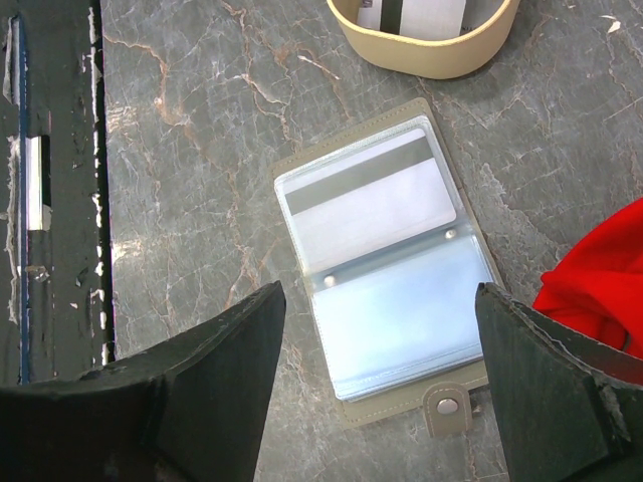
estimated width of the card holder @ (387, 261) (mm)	99
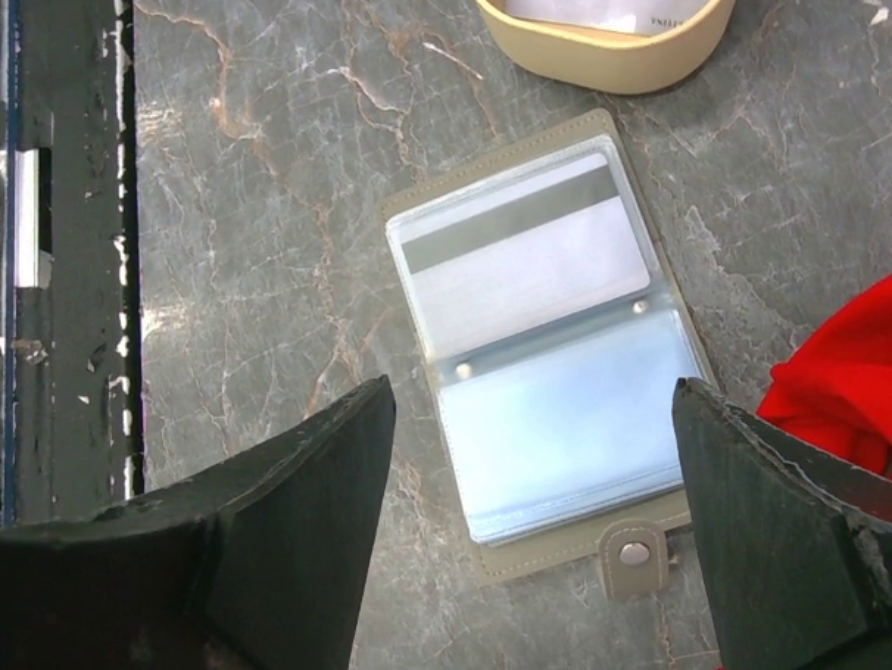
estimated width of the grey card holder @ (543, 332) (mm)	100
